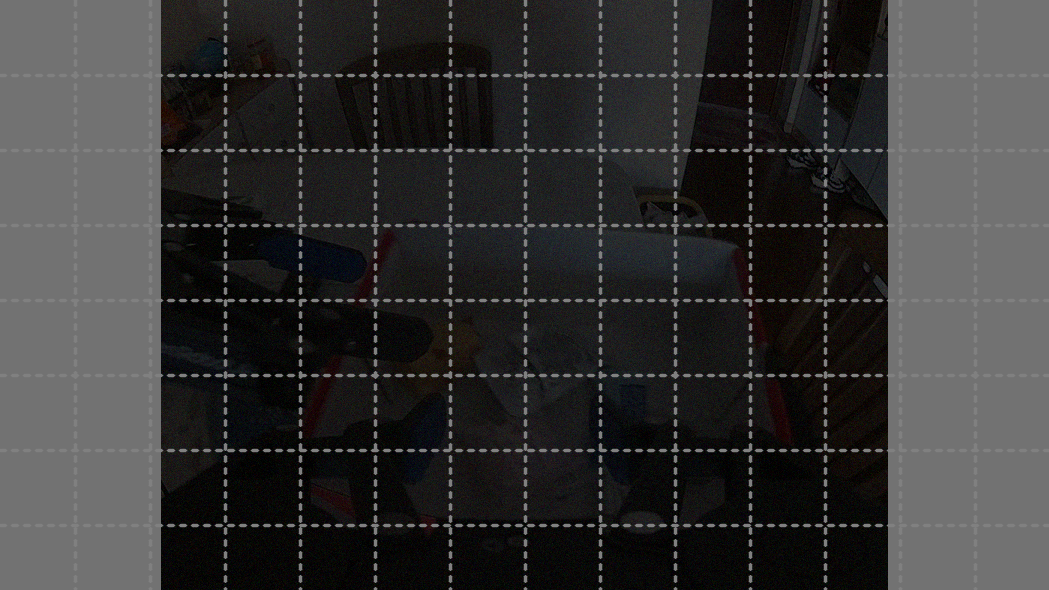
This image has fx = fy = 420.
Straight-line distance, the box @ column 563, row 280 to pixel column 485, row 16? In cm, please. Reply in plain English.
The distance of the box @ column 563, row 280 from pixel column 485, row 16 is about 99.2 centimetres.
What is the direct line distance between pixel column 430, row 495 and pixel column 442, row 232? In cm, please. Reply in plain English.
The distance of pixel column 430, row 495 from pixel column 442, row 232 is about 19.9 centimetres.
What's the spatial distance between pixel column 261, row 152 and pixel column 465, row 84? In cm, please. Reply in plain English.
Between pixel column 261, row 152 and pixel column 465, row 84, the distance is 66.4 centimetres.
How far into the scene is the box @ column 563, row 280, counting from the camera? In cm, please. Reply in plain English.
The box @ column 563, row 280 sits 34.1 centimetres from the camera.
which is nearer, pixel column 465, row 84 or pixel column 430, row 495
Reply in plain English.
The nearer to the camera, of pixel column 465, row 84 and pixel column 430, row 495, is pixel column 430, row 495.
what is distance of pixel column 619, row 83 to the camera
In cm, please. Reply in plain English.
Pixel column 619, row 83 sits 109.6 centimetres from the camera.
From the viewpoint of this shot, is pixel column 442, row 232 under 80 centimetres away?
Yep
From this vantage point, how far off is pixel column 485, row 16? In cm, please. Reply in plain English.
The distance between the lens and pixel column 485, row 16 is 96.8 centimetres.
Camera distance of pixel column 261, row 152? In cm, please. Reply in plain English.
Pixel column 261, row 152 lies at roughly 106.7 centimetres from the camera.
